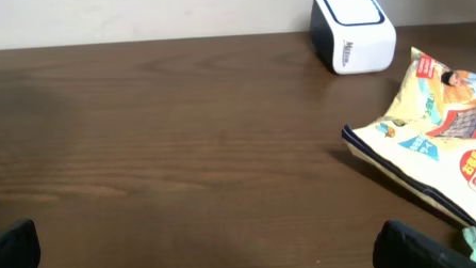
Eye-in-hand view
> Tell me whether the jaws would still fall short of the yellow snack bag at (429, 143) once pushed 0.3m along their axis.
nope
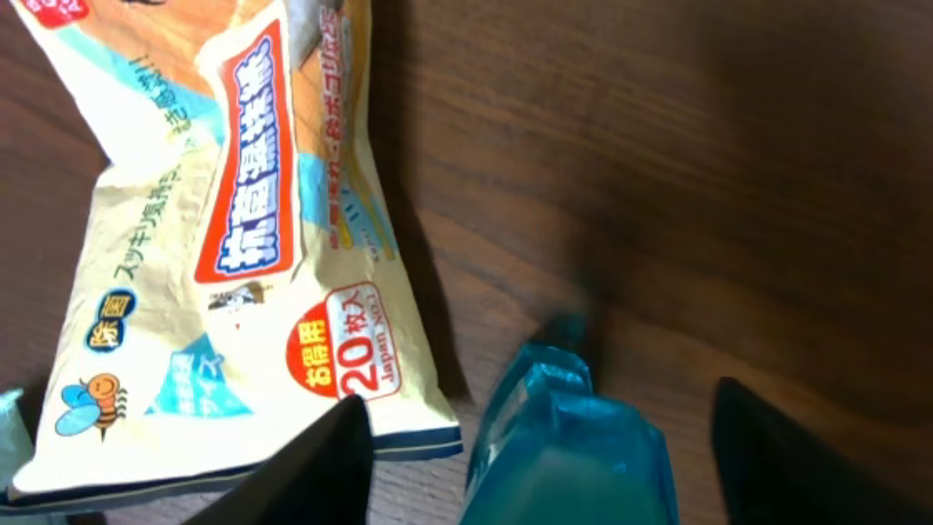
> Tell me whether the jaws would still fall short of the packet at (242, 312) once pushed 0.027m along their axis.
yep
